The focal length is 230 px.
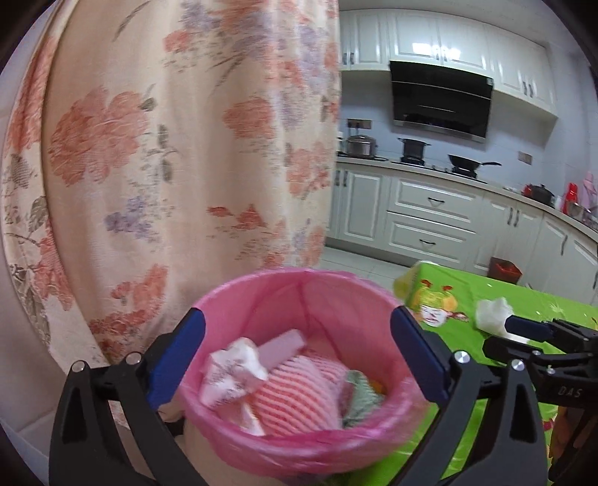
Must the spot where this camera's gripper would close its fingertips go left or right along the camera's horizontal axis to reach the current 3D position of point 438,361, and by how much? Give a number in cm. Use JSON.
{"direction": "right", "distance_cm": 5.2}

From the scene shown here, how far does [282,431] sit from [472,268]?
1848mm

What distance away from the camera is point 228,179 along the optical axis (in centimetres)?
32.2

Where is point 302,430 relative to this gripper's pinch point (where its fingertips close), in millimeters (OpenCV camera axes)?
(4, 133, 30)

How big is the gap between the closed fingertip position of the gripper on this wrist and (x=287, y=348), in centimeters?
18.0

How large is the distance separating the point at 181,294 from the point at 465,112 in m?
2.217

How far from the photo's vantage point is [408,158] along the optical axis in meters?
1.619

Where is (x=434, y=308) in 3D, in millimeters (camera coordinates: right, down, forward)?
(234, 106, 335)

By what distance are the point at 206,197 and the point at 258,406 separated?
0.912 ft

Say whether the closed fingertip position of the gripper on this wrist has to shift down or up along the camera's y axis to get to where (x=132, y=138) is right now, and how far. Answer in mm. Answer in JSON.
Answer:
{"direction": "up", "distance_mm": 140}

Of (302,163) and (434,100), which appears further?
(434,100)

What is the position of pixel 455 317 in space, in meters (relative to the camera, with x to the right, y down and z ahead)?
(0.263, 0.119, 0.308)

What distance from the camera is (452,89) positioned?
122.7 cm

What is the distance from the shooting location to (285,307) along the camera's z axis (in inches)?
12.49

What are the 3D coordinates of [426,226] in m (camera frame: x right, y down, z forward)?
(0.957, -0.147, 1.531)

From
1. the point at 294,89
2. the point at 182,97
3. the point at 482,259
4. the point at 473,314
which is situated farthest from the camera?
the point at 482,259

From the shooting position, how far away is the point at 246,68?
0.261 metres

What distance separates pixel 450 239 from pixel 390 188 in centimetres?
59.7

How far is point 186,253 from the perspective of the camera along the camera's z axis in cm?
29.9

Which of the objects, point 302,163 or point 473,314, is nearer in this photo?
point 473,314

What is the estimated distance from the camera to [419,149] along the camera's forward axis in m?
1.558

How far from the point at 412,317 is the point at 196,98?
1.092 feet

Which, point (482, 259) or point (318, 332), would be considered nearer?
point (318, 332)

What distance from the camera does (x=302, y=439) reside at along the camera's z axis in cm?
10.8

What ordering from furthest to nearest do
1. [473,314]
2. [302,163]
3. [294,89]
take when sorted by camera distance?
1. [302,163]
2. [294,89]
3. [473,314]

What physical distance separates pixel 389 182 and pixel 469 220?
0.684 metres

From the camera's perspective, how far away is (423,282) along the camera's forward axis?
0.411 meters
